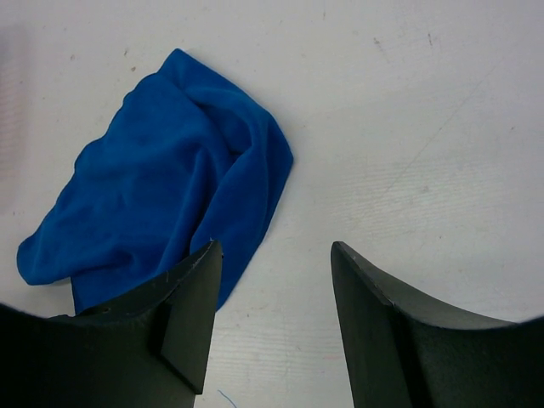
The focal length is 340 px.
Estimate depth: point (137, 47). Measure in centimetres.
approximately 38.6 centimetres
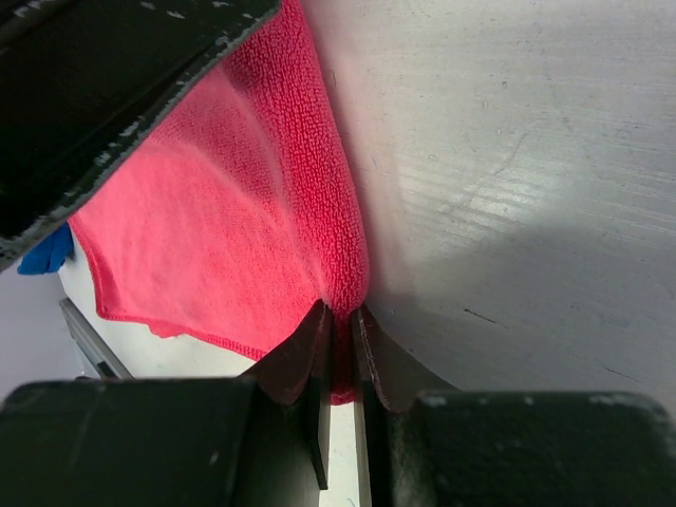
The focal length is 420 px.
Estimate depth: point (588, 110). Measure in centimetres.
approximately 8.2 centimetres
